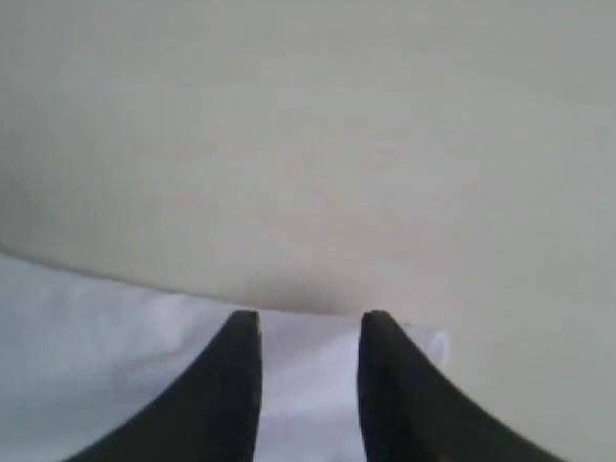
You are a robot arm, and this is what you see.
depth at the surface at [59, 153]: 11 inches.
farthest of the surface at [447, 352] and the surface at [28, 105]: The surface at [28, 105].
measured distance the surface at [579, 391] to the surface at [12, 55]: 13 inches.
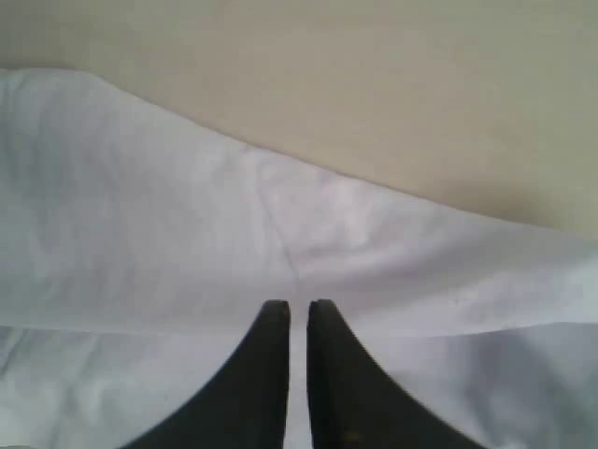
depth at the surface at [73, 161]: 10 inches.
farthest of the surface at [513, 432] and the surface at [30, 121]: The surface at [30, 121].
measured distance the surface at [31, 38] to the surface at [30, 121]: 2 inches.
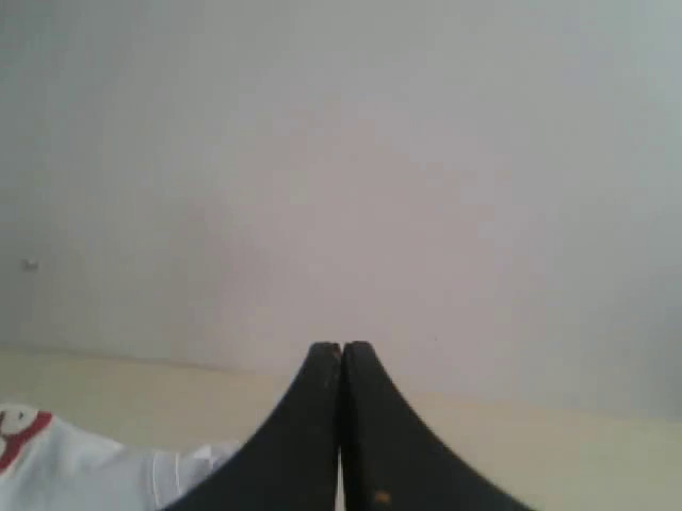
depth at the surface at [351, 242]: 25 inches.
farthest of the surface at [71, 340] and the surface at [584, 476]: The surface at [71, 340].
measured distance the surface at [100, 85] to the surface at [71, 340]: 13 inches.
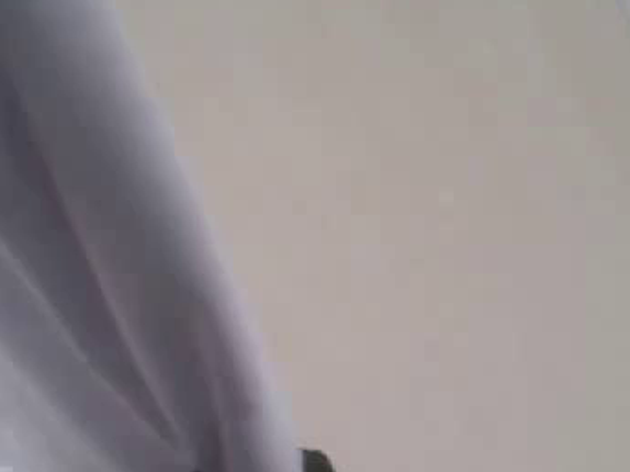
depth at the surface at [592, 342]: 15 inches.
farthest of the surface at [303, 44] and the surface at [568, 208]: The surface at [568, 208].
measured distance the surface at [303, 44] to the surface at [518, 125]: 4 inches.
